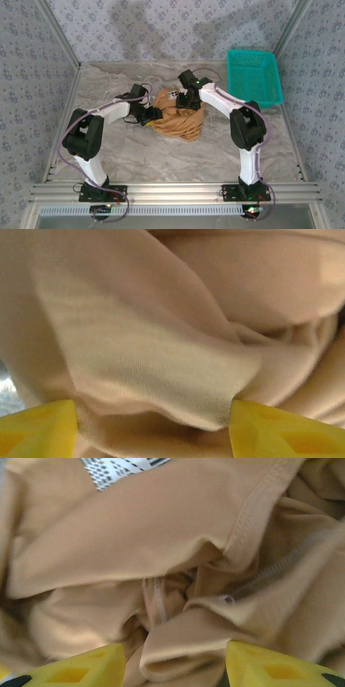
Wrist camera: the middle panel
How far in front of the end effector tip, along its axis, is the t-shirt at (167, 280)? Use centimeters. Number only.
0.9
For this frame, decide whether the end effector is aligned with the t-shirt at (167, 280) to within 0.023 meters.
nope
